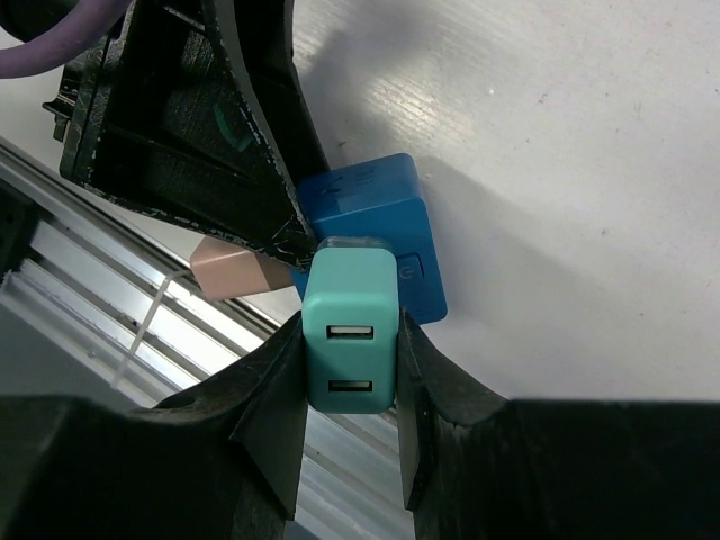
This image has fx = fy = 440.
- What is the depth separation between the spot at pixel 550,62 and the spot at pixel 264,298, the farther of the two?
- ~47 millimeters.
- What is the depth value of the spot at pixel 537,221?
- ~229 millimeters.
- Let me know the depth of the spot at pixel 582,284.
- ~226 millimeters.
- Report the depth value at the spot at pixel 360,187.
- ~185 millimeters.
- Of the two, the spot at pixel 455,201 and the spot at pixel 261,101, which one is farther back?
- The spot at pixel 455,201.
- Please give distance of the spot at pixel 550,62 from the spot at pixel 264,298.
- ~203 millimeters.
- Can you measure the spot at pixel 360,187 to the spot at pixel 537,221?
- ~101 millimeters.
